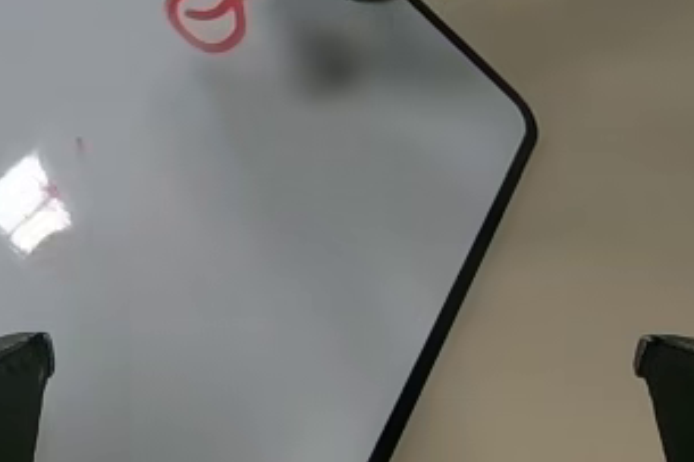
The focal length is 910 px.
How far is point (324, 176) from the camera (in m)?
0.232
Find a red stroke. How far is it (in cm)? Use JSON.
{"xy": [226, 1], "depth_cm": 24.2}
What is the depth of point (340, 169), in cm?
23.6
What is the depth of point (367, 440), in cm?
20.4
